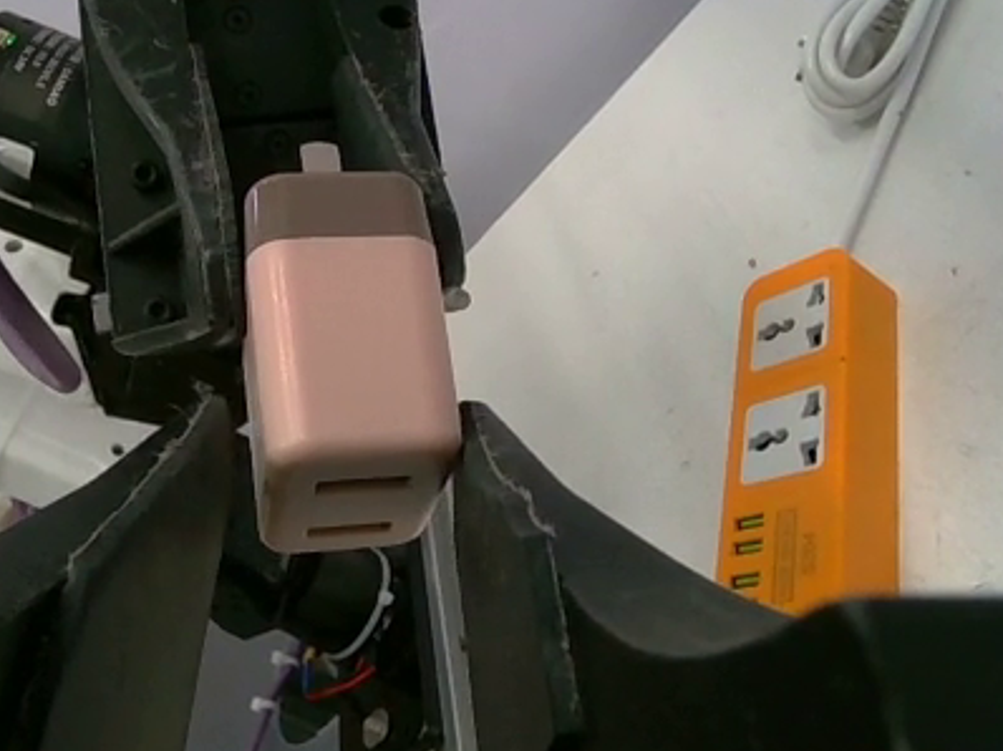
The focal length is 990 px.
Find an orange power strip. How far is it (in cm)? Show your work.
Pixel: (815, 482)
Edge pixels: (732, 432), (895, 432)
Span in pixels = 895 - 732 = 163 px
Real span ≈ 5.6 cm
Distance from the camera = focal length * real span / span in pixels = 990 * 5.6 / 163 = 34.0 cm
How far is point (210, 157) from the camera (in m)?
0.166
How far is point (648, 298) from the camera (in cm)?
52.2
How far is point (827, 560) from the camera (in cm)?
31.0
